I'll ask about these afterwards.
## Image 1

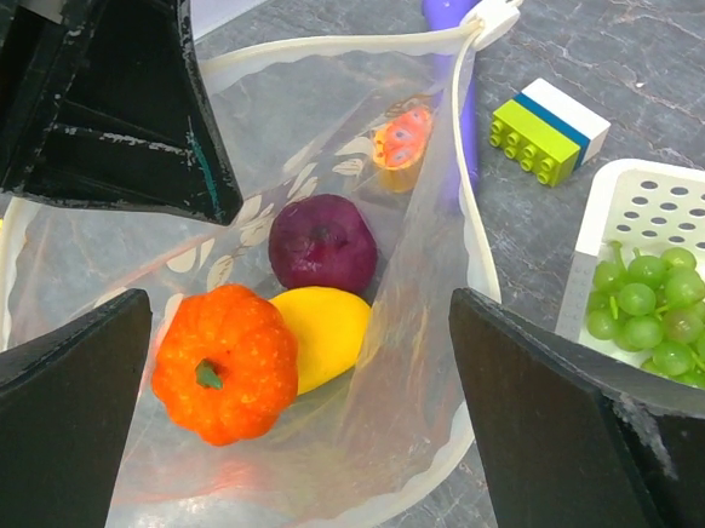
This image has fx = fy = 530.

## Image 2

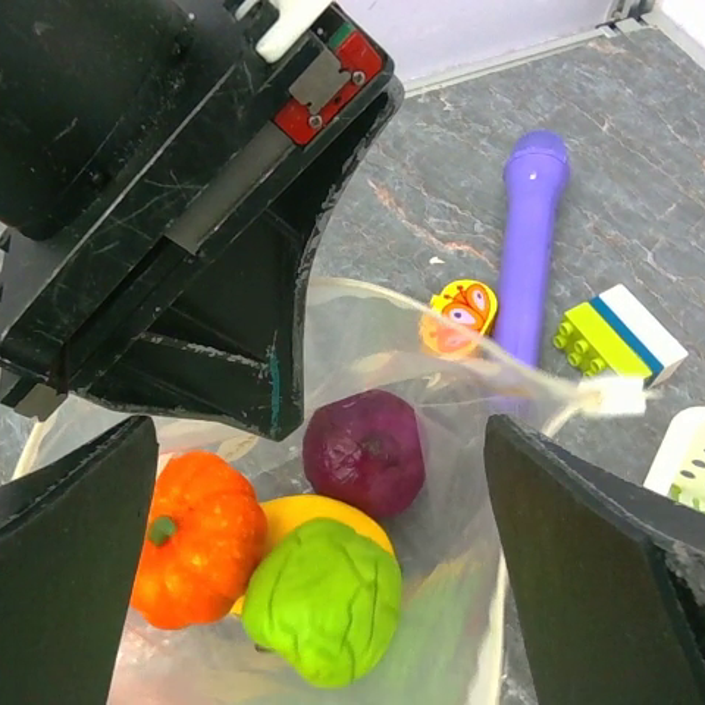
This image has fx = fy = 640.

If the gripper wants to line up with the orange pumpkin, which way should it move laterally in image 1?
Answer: Left.
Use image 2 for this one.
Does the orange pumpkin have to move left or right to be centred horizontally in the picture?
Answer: Right.
